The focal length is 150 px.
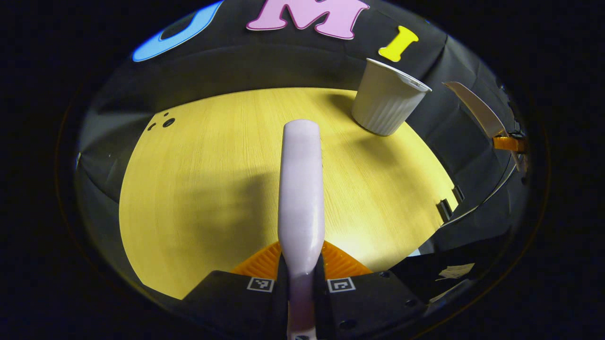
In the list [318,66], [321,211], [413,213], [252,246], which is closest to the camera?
[321,211]

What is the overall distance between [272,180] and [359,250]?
237 mm

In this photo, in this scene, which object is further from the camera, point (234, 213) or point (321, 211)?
point (234, 213)

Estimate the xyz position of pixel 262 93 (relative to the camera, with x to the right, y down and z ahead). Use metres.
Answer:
(-0.155, -0.351, 0.503)

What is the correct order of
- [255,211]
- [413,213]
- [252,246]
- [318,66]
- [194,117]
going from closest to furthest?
[252,246] → [255,211] → [413,213] → [194,117] → [318,66]

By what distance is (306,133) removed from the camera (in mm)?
143

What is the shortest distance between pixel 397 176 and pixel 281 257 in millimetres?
390

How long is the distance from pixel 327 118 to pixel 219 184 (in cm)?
38.9

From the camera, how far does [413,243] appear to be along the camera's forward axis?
0.830ft

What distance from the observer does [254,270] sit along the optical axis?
84 mm

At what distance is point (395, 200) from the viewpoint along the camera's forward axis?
1.041 ft

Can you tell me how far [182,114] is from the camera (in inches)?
15.15

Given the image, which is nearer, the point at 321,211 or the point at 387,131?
the point at 321,211

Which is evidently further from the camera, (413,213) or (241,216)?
(413,213)

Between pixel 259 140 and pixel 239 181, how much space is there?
135 millimetres

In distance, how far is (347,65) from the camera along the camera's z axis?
18.36 inches

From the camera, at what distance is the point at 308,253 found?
98mm

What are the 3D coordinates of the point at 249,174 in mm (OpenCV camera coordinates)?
(-109, 3, 304)

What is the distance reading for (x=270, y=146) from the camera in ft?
1.167

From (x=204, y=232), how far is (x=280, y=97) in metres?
0.533

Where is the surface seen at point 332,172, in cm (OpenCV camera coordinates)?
(7.1, 0.0, 33.7)

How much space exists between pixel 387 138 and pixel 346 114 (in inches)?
6.92

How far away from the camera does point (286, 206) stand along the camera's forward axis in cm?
11.4
